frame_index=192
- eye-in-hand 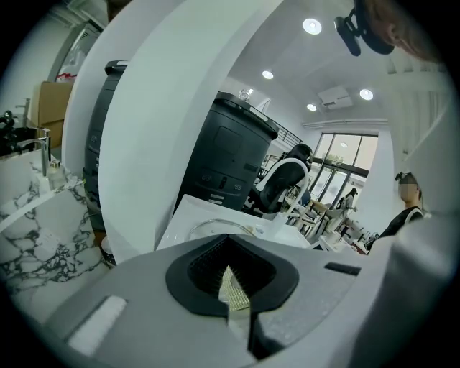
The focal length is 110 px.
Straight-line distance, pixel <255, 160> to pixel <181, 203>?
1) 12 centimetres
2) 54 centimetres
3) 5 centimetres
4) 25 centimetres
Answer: 2) 54 centimetres
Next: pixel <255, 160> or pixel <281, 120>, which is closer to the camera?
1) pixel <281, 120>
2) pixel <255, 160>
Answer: 2) pixel <255, 160>
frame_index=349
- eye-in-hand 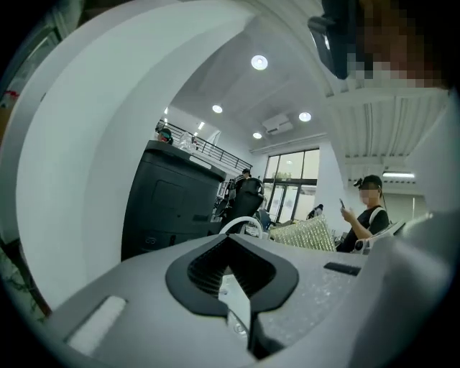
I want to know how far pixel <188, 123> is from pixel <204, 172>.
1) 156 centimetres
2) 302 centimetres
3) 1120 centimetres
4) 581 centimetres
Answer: 4) 581 centimetres
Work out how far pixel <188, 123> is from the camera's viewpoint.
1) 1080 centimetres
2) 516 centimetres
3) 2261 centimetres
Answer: 2) 516 centimetres
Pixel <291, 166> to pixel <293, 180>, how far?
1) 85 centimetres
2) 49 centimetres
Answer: 1) 85 centimetres
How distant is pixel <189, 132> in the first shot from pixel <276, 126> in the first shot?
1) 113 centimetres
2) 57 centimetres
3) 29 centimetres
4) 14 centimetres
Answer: 2) 57 centimetres
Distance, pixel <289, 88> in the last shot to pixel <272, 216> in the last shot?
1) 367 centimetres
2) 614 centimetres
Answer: 2) 614 centimetres
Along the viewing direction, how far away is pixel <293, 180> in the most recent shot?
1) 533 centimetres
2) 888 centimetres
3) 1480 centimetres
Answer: 1) 533 centimetres
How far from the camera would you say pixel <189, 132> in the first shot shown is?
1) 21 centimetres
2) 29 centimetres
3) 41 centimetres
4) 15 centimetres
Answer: 2) 29 centimetres
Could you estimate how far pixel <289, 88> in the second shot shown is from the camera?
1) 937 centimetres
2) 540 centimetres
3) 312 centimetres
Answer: 3) 312 centimetres
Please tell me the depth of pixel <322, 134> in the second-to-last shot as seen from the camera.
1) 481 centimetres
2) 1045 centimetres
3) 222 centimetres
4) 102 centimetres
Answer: 1) 481 centimetres
